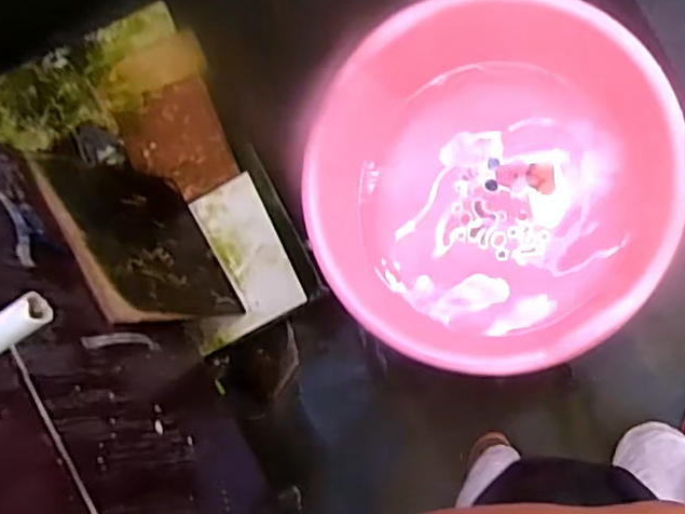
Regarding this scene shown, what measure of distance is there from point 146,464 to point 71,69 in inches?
39.13

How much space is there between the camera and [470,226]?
1.172 m

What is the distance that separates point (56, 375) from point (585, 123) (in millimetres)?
853

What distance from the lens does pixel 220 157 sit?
4.564ft

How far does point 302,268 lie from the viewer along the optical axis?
131.2 cm

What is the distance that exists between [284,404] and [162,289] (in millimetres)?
339

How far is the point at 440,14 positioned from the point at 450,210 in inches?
12.54

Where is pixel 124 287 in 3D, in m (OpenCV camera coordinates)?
(-0.312, 0.054, 1.057)

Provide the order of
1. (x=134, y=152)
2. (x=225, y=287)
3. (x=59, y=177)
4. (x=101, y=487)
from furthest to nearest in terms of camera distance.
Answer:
(x=134, y=152), (x=225, y=287), (x=59, y=177), (x=101, y=487)

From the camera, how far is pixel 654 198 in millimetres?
939

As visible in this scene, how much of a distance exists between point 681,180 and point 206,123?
0.931 metres

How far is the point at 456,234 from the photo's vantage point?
1168mm

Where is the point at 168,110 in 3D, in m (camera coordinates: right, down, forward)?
(-0.321, -0.276, 1.414)

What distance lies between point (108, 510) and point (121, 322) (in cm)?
33.3

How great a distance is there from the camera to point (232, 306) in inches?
49.48

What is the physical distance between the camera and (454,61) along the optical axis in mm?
1111

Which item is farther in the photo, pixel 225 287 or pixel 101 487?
pixel 225 287

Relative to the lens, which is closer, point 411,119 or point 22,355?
point 22,355

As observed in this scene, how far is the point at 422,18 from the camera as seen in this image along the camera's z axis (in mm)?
1058

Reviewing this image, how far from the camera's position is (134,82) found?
4.925 ft

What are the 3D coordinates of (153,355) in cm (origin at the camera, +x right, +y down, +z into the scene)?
(-27.9, 16.0, 107.1)

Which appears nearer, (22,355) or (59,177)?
(22,355)

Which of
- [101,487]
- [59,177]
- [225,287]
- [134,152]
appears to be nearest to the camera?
[101,487]
